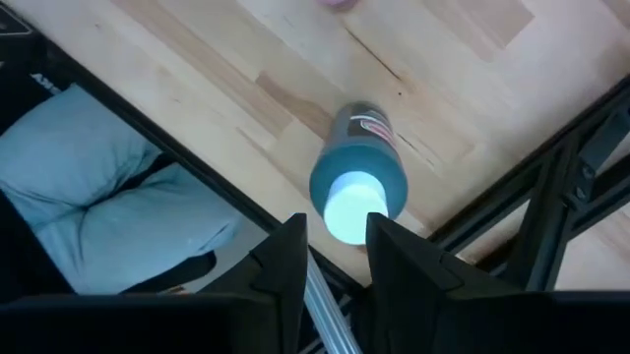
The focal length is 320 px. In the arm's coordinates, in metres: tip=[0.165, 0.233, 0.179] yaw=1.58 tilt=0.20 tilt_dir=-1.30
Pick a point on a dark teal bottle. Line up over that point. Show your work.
Dark teal bottle: pixel (359, 169)
Spot straight below the gripper: (350, 195)
Gap right in the image ≈ 0.002 m
Gap up in the image ≈ 0.003 m
Image right, in the arm's axes = (cos(yaw), sin(yaw)) = (cos(1.58), sin(1.58)) = (-0.009, 1.000)
Image up, in the arm's axes = (-sin(yaw), cos(yaw)) = (-1.000, -0.009)
Move = gap right × image right + gap up × image up = 0.002 × (-0.009, 1.000) + 0.003 × (-1.000, -0.009) = (-0.003, 0.002) m
Goal = tip + move = (0.165, 0.233) + (-0.003, 0.002) = (0.162, 0.235) m
Distance to move = √((-0.003)² + 0.002²) = 0.004 m
Lined up before moving (within 0.02 m)? 0.004 < 0.02, so yes
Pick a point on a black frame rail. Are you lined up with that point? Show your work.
Black frame rail: pixel (512, 187)
Spot straight below the gripper: (350, 195)
Gap right in the image ≈ 0.125 m
Gap up in the image ≈ -0.054 m (measured parallel to the ground, though from here the point appears above the landing spot)
Image right, in the arm's axes = (cos(yaw), sin(yaw)) = (cos(1.58), sin(1.58)) = (-0.009, 1.000)
Image up, in the arm's axes = (-sin(yaw), cos(yaw)) = (-1.000, -0.009)
Move = gap right × image right + gap up × image up = 0.125 × (-0.009, 1.000) + (-0.054) × (-1.000, -0.009) = (0.053, 0.125) m
Goal = tip + move = (0.165, 0.233) + (0.053, 0.125) = (0.218, 0.358) m
Distance to move = √(0.053² + 0.125²) = 0.136 m
Lined up (within 0.02 m)? 0.136 ≥ 0.02, so no
